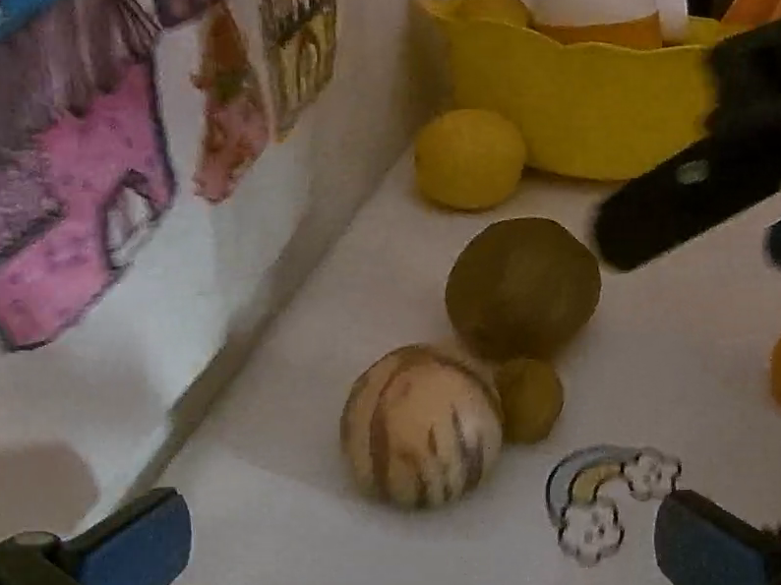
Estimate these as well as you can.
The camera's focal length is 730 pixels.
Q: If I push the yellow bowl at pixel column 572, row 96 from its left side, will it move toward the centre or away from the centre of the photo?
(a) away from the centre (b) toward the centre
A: (a) away from the centre
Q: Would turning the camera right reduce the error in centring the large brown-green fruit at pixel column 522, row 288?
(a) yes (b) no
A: (a) yes
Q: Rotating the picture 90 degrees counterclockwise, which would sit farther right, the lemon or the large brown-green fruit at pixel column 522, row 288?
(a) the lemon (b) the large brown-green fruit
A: (b) the large brown-green fruit
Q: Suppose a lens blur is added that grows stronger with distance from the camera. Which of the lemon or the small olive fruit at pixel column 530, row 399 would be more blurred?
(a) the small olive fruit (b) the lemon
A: (b) the lemon
